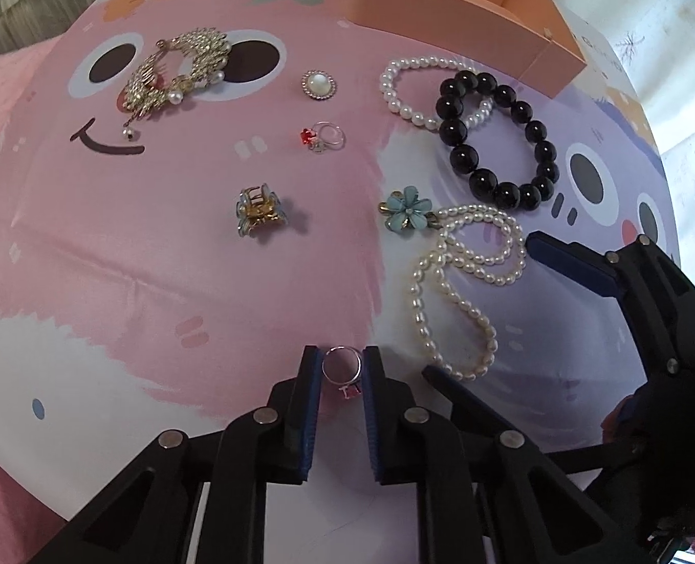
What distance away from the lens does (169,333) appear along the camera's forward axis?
12.5 cm

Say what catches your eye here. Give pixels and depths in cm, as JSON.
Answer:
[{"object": "counter", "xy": [95, 306], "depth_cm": 12.0}]

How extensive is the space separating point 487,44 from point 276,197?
18.3 centimetres

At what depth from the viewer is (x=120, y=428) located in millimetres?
114

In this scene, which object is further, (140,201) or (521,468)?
(140,201)

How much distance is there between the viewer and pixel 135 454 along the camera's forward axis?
0.113 metres

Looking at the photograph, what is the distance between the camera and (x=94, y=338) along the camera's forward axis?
0.387 ft

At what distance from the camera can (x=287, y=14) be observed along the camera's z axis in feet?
0.523

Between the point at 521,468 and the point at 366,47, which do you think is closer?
the point at 521,468

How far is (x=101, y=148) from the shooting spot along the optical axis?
0.130 meters

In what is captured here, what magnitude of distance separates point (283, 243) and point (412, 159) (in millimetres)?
79

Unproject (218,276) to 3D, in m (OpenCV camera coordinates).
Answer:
(-0.057, -0.002, 0.132)

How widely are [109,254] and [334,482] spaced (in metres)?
0.156

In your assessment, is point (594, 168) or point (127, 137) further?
point (594, 168)

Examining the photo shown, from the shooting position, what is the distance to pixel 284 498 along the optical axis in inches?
4.79

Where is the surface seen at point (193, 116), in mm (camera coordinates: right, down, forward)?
(-84, -90, 140)

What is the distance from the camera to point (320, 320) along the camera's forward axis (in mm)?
136

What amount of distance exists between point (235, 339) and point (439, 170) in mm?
131
